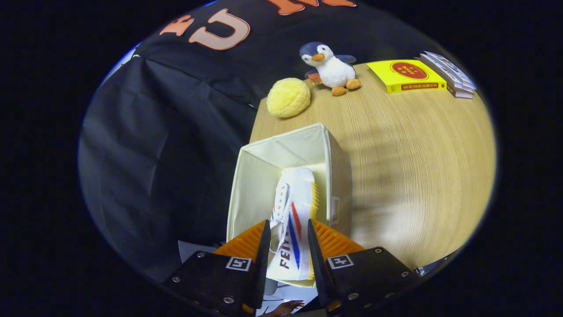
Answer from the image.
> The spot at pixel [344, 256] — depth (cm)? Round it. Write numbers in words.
Seven centimetres.
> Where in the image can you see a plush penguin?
[330, 68]
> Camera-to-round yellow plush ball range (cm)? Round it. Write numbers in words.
Forty-one centimetres.
